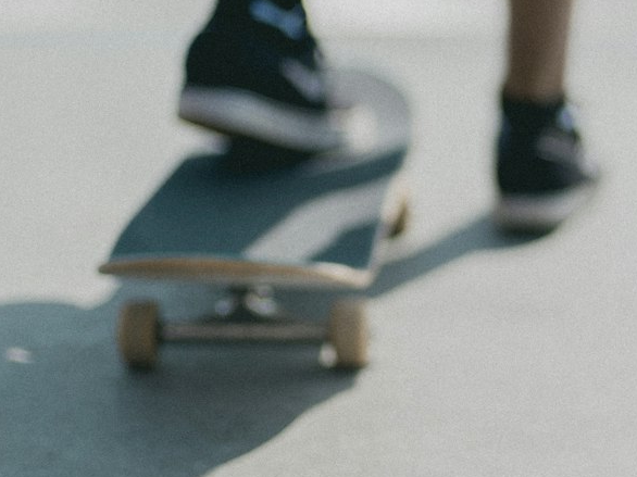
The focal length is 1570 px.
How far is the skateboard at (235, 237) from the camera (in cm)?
145.5
